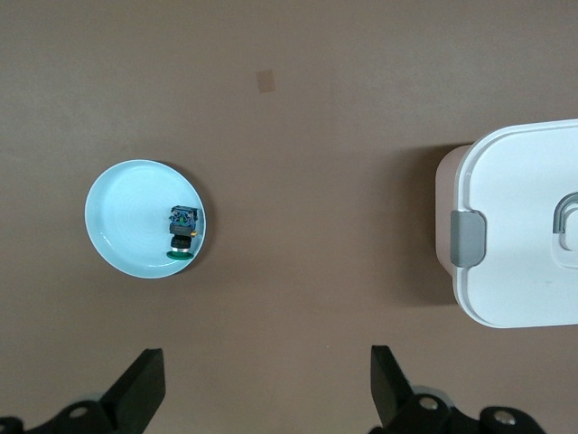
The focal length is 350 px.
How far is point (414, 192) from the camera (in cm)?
53.2
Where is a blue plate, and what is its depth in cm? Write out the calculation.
Location: (131, 199)
Opposite edges: (85, 219), (204, 219)
Apparent size = 204 − 85 = 119 px
Real size ≈ 18.3 cm
Depth = focal length × real size / apparent size = 350 × 18.3 / 119 = 53.8 cm
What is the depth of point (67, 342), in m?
0.595
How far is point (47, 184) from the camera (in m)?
0.538
